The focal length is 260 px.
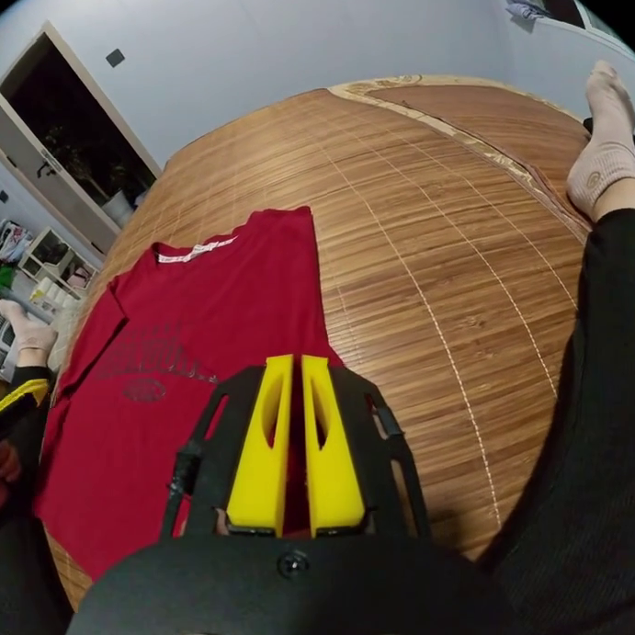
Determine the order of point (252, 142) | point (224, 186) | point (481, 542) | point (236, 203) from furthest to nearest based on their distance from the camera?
point (252, 142)
point (224, 186)
point (236, 203)
point (481, 542)

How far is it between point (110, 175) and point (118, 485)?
127.03 inches

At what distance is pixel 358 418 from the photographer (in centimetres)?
8.2

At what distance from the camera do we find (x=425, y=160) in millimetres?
287

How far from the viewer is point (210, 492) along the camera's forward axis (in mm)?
54

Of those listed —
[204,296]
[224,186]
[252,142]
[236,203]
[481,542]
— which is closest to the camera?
[481,542]

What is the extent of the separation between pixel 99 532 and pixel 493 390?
0.34 metres

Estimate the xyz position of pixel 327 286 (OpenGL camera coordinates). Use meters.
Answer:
(0.008, 0.025, -0.205)

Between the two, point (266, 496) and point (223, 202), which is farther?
point (223, 202)

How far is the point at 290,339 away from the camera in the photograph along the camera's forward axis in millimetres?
178

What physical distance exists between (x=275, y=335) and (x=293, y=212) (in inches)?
5.86

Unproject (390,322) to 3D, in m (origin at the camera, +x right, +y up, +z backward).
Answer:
(0.049, -0.002, -0.171)

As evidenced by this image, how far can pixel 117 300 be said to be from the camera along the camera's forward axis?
292mm

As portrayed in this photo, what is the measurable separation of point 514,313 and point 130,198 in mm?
3269

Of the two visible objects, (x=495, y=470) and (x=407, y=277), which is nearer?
(x=495, y=470)

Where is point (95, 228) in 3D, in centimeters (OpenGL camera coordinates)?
(-158.9, 75.1, -141.4)

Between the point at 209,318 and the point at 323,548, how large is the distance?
0.687ft

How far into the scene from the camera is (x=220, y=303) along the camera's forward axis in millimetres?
225

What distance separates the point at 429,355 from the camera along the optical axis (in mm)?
151

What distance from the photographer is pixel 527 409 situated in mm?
116

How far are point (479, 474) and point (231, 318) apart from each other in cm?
21.0

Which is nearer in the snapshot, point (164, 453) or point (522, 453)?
point (522, 453)

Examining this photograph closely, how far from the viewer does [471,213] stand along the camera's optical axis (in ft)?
0.69
